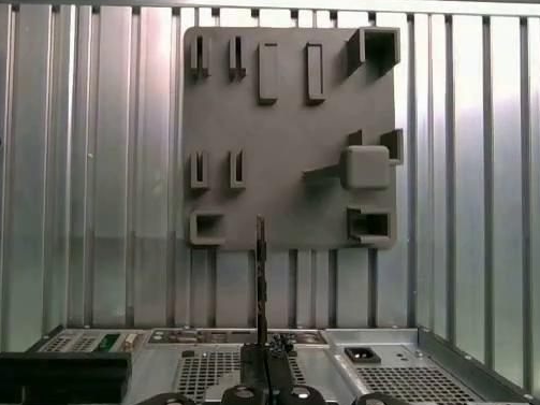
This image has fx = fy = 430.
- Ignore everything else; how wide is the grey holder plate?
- 20.2 cm
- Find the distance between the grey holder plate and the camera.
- 41.5 cm
